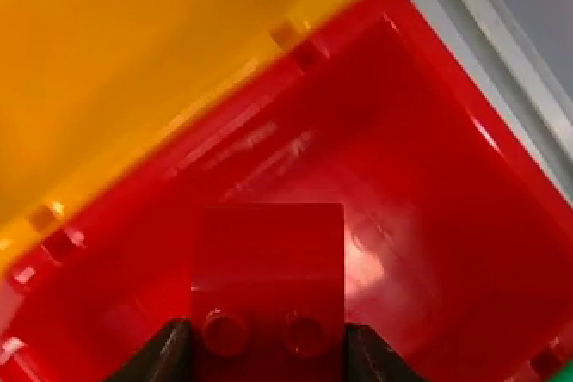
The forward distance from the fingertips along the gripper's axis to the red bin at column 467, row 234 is 8.7 cm.
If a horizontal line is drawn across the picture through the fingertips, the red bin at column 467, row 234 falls above it.
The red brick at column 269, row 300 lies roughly 1.8 cm from the fingertips.
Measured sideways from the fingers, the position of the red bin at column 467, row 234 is 7.4 cm right.
